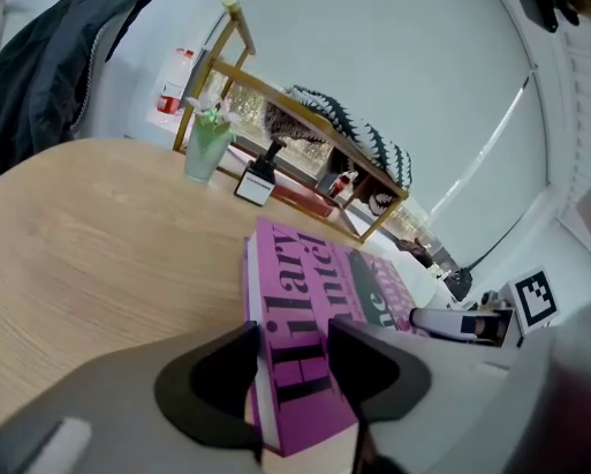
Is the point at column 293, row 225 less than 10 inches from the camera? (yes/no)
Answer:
no
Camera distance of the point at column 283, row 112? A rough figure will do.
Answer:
about 21 inches
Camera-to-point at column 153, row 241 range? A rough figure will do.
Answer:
about 7 inches
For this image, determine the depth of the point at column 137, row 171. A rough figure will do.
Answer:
about 9 inches
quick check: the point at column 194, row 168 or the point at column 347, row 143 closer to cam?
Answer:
the point at column 194, row 168
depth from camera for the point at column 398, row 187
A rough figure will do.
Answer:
about 18 inches
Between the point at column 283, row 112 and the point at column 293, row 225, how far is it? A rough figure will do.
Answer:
about 18 inches
